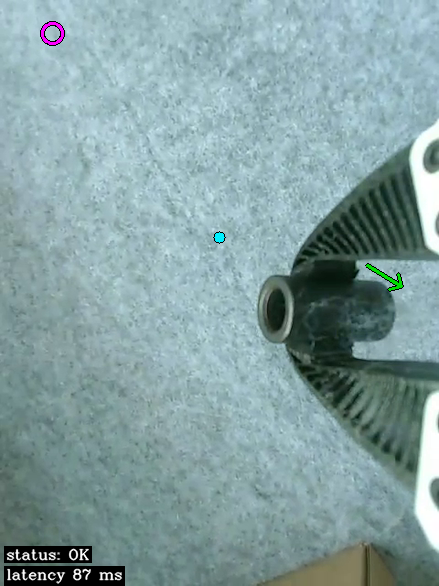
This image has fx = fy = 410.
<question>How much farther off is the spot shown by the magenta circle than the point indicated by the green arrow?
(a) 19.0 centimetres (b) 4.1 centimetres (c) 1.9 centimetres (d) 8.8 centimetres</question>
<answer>b</answer>
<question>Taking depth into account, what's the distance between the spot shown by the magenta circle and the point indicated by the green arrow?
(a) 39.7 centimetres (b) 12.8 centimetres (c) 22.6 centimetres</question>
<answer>c</answer>
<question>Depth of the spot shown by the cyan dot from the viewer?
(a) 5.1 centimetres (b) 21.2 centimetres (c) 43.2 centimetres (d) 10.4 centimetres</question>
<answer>b</answer>
